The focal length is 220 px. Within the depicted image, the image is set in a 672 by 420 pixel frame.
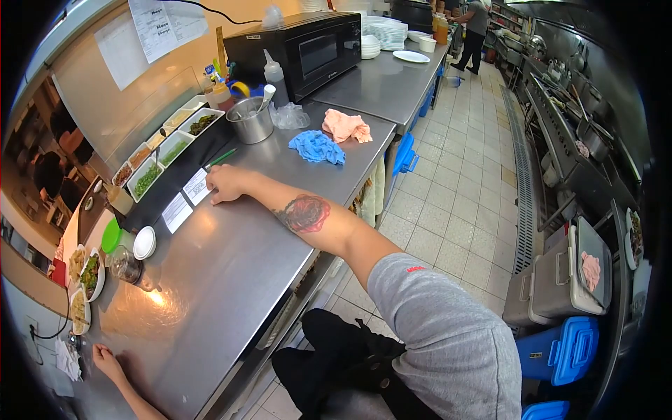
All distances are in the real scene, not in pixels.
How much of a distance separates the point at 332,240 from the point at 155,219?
0.465 m

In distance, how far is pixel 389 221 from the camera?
1.311 m

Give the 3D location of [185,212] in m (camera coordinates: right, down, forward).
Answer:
(-0.336, 0.004, 0.430)

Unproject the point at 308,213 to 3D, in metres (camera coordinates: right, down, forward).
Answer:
(-0.031, 0.004, 0.338)

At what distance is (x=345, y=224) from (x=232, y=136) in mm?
463

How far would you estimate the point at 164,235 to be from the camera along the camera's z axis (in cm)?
41.0

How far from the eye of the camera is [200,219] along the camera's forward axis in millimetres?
426

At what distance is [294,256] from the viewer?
14.49 inches

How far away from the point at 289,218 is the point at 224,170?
175 mm

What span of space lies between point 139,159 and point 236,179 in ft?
1.540

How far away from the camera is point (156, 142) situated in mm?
509

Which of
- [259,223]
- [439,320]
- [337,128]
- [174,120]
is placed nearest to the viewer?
[439,320]

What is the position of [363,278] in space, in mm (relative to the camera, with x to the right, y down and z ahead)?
(48, 93, 282)

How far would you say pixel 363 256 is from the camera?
290 mm

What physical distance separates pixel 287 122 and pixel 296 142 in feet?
0.305

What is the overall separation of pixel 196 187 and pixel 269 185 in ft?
0.835

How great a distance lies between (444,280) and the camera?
0.698ft

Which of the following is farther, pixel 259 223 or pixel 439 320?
pixel 259 223

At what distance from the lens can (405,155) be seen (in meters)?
0.867

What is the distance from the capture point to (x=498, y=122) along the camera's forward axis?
1.780 metres

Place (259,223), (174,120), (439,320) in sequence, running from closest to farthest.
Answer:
(439,320) < (259,223) < (174,120)

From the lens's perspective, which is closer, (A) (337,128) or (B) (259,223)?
(B) (259,223)
